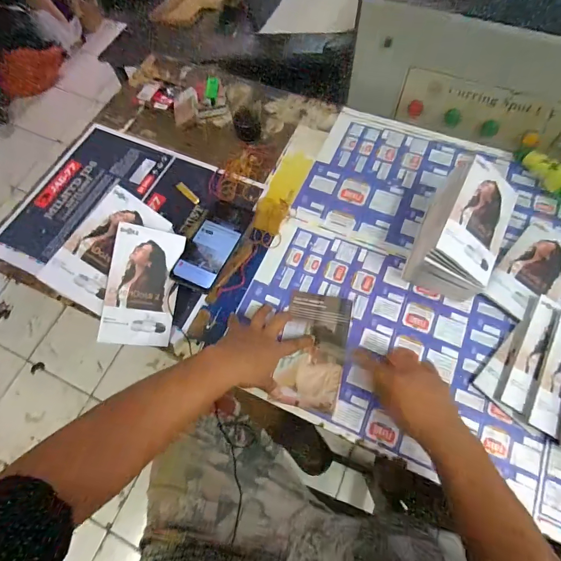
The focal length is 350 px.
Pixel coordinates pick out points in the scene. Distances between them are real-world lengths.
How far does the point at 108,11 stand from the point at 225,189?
2.171 m

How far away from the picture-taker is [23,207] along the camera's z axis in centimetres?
66.1

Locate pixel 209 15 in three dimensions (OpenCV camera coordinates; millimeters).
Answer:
(-232, -865, 1128)

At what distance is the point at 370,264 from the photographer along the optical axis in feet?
1.940

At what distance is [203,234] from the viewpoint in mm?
565

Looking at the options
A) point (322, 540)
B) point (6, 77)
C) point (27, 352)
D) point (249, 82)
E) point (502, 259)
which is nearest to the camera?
point (322, 540)

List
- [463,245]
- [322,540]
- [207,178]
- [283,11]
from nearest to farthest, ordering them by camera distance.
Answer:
[322,540] < [463,245] < [207,178] < [283,11]

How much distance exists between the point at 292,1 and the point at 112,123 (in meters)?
0.856

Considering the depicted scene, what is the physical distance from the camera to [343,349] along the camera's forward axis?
533 millimetres

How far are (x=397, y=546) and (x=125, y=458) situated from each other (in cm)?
35.1

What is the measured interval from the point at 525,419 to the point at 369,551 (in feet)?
0.897

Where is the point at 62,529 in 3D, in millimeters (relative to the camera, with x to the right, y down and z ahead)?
(-182, 207, 288)

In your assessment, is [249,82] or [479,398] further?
[249,82]

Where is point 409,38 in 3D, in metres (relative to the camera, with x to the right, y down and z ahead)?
(0.237, -0.447, 0.637)

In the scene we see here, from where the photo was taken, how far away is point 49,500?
28.5cm

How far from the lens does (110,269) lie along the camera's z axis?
1.663 feet

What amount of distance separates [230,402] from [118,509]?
0.900 metres

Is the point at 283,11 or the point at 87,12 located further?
the point at 87,12

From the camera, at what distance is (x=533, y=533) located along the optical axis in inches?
12.53

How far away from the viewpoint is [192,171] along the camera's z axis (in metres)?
0.677

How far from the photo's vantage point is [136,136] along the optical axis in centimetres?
73.8

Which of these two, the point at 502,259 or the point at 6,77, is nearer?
the point at 502,259

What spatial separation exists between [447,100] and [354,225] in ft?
1.116
